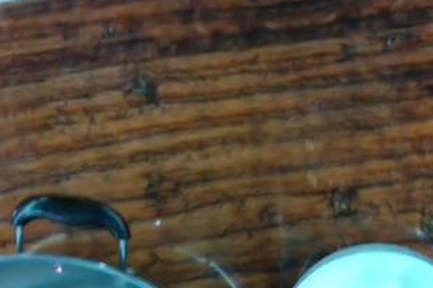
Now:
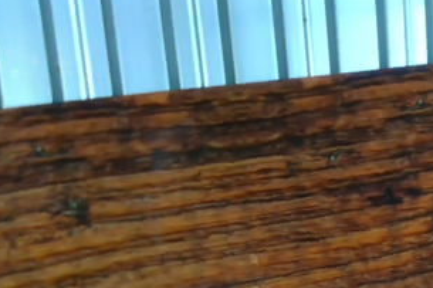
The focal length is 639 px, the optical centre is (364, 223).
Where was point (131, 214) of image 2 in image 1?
[194, 96]
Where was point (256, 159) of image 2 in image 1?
[311, 42]
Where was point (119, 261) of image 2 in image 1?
[185, 141]
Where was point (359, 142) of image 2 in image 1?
[419, 25]
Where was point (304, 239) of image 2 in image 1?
[359, 127]
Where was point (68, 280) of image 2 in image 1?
[141, 155]
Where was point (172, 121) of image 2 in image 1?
[230, 2]
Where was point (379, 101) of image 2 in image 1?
out of view
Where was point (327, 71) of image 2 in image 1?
out of view
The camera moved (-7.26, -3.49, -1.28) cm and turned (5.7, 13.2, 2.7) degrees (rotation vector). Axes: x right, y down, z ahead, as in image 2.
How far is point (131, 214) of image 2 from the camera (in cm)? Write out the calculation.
Match in image 1: (194, 96)
Lens distortion: small
Corrected for the turn = (194, 96) rotated by (-5.7, -13.2, -2.7) degrees = (22, 165)
Parallax in x = 22 - 131 = -109 px
Pixels from centre = 22 - 364 = -342 px
Depth = (focal length * move right - pixels from centre * move ahead) / parallax = (639 * (-7.26) - (-342) * (-1.28)) / (-109) = (-4639.14 - 437.76) / (-109) = -5076.9 / (-109) = 46.6 cm
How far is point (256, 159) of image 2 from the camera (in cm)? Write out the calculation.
Match in image 1: (311, 42)
Lens distortion: small
Corrected for the turn = (311, 42) rotated by (-5.7, -13.2, -2.7) degrees = (153, 109)
Parallax in x = 153 - 256 = -103 px
Pixels from centre = 153 - 364 = -211 px
Depth = (focal length * move right - pixels from centre * move ahead) / parallax = (639 * (-7.26) - (-211) * (-1.28)) / (-103) = (-4639.14 - 270.08) / (-103) = -4909.22 / (-103) = 47.7 cm
